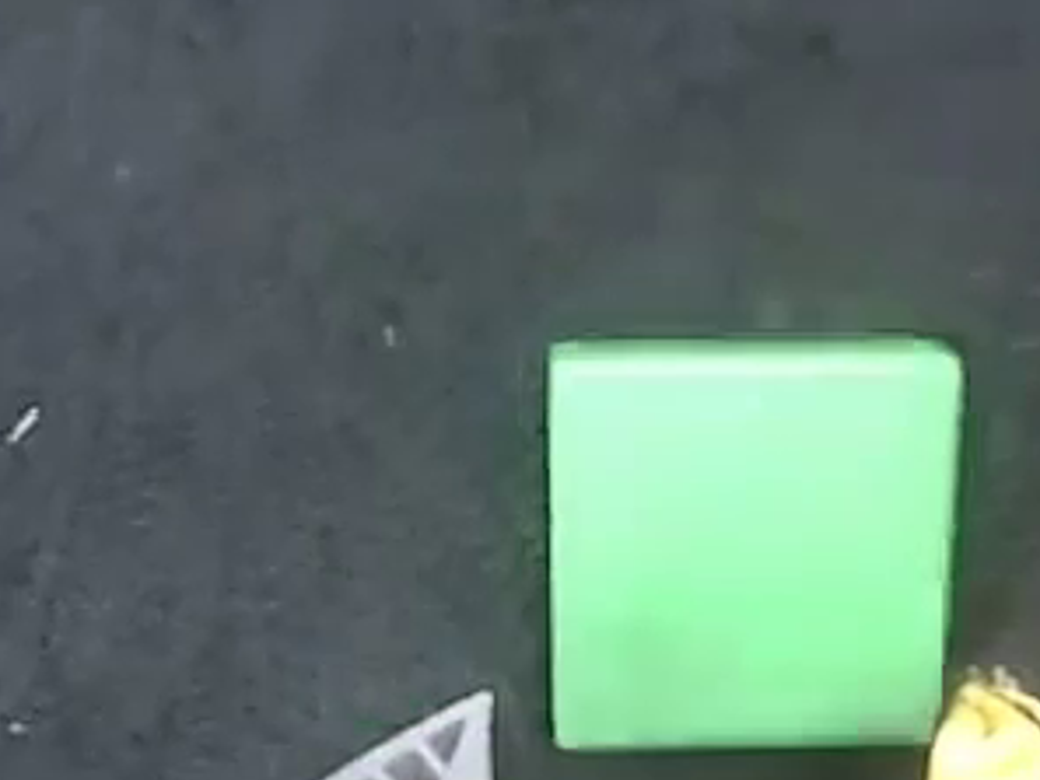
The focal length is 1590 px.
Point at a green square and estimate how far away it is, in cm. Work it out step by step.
Pixel: (751, 543)
Opposite edges: (548, 543), (957, 543)
Span in pixels = 957 - 548 = 409 px
Actual span ~ 3.5 cm
Depth = focal length * actual span / span in pixels = 1590 * 3.5 / 409 = 13.6 cm
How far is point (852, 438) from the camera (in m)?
0.13
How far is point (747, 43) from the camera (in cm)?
13.5
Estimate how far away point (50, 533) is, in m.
0.14
